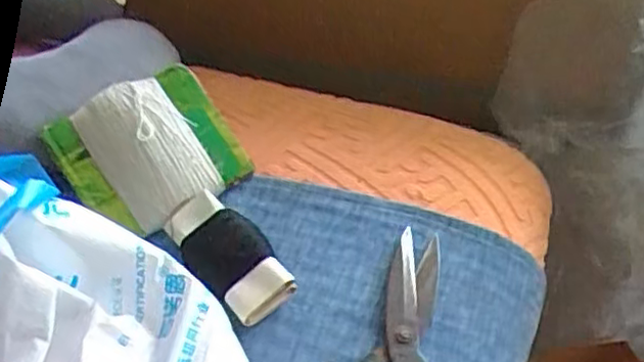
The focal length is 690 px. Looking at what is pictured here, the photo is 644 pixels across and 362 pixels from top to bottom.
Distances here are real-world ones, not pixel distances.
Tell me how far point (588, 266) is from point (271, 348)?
0.434 metres

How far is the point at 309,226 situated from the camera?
0.525 metres

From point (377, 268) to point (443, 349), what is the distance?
73mm

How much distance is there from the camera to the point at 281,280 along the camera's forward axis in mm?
455

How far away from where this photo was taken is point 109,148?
0.534 metres

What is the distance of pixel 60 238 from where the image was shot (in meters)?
0.439

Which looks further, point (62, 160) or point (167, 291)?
point (62, 160)

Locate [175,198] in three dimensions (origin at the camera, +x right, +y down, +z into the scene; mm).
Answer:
(-115, 14, 540)

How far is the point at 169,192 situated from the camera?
1.775 ft

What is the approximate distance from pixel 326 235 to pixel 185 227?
0.362 feet

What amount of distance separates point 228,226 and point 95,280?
121mm

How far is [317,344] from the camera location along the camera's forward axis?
1.480ft

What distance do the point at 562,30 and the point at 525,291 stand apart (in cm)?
18.8

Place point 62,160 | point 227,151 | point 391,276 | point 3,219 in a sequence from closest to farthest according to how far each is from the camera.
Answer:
point 3,219 < point 391,276 < point 62,160 < point 227,151

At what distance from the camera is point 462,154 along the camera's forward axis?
0.567 metres

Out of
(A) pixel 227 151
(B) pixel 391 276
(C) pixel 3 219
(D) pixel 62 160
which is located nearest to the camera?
(C) pixel 3 219

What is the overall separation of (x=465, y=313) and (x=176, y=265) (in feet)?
0.644

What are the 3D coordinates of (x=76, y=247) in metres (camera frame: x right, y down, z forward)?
(-0.158, 0.043, 0.441)

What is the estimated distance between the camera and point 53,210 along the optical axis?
0.452 metres

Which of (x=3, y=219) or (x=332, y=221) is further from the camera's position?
(x=332, y=221)

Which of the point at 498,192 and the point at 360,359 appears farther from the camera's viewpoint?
the point at 498,192

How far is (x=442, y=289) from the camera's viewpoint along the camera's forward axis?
47.6 centimetres

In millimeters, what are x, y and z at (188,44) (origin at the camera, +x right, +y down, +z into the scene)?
(-129, -132, 667)
